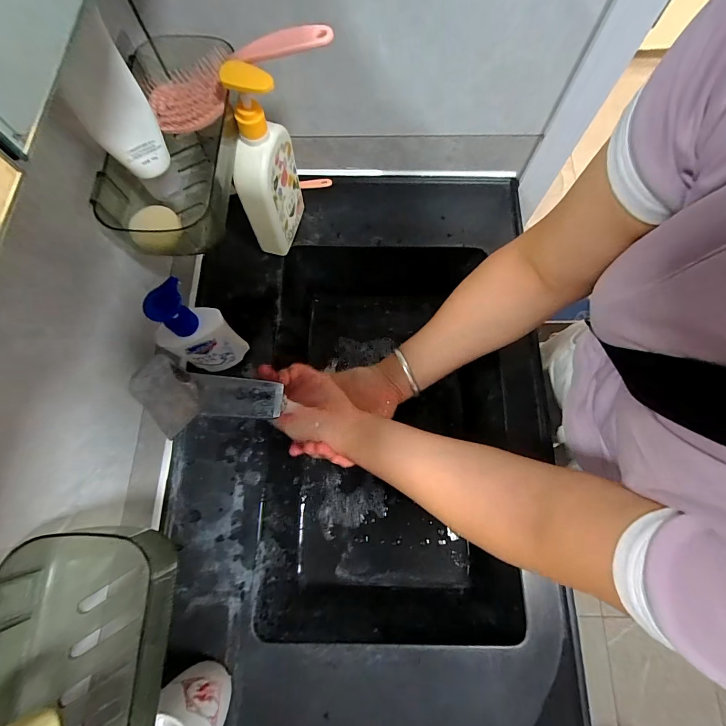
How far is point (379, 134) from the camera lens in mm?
539

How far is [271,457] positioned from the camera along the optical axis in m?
0.485

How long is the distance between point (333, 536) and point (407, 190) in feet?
1.870

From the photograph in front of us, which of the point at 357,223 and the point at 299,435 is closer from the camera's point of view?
the point at 299,435

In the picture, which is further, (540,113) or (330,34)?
(540,113)

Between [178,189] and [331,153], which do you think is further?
[331,153]

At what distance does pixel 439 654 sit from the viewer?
1.344 ft

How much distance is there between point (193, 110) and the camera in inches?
15.67

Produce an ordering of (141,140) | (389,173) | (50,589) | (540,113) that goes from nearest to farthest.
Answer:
(50,589)
(141,140)
(540,113)
(389,173)

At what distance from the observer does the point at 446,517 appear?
0.311m

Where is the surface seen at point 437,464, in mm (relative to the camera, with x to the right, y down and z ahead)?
(67, 92, 325)

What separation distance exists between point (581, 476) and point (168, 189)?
1.560 feet

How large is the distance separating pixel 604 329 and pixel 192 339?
39.8cm

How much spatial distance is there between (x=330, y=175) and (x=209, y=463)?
0.486 meters

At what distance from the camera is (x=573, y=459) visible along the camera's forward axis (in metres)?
0.462

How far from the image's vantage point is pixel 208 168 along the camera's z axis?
1.336 feet

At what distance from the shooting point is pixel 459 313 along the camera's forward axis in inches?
14.94

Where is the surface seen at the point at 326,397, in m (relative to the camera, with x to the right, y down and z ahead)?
(-0.041, 0.039, 0.410)

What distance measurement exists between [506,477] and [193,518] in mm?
379

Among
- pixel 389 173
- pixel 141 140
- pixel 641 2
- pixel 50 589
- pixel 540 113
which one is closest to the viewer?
pixel 50 589

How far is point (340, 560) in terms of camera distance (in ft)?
1.787

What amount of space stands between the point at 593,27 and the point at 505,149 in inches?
6.53

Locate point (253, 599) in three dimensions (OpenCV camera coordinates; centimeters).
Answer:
(-13.0, 28.1, 42.9)
